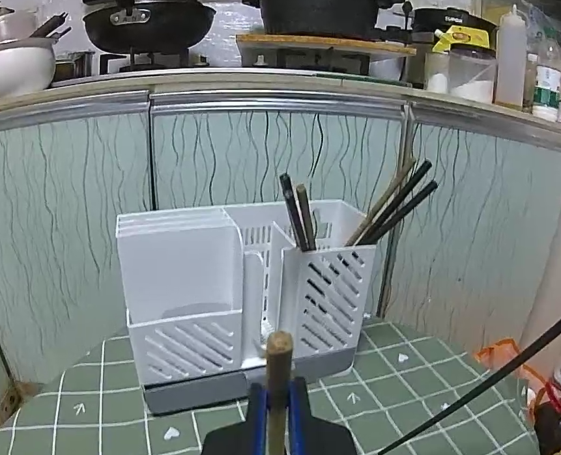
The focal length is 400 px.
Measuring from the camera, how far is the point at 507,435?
338 mm

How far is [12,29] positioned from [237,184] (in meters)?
0.564

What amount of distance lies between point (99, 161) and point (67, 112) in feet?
0.374

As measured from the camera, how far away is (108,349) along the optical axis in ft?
1.480

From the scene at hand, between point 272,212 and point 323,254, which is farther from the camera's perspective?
point 272,212

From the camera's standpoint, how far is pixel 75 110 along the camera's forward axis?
24.90 inches

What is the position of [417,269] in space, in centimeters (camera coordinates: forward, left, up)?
(78.0, -27.9, -7.8)

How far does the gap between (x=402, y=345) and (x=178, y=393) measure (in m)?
0.299

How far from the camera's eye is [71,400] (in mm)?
356

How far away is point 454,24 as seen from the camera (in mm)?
894

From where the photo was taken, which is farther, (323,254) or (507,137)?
(507,137)

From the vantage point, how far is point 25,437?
0.970 feet

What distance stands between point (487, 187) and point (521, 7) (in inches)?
27.68

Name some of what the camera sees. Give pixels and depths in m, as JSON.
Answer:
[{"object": "brown wooden chopstick", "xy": [277, 355], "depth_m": 0.101}, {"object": "white slotted utensil holder", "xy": [210, 285], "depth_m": 0.353}, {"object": "green checked table", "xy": [117, 434], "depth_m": 0.326}]

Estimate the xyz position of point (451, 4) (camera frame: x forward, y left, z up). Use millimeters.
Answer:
(1120, -568, 784)

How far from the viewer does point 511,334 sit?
2.868ft

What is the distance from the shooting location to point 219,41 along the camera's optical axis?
1.146 metres

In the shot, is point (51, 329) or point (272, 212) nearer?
point (272, 212)
